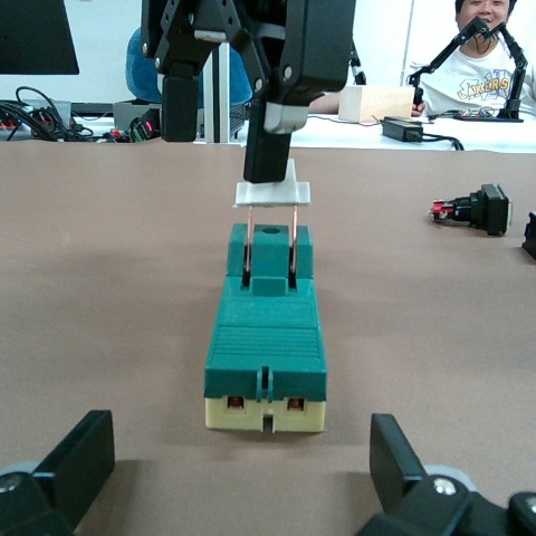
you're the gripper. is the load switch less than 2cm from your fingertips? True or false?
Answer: false
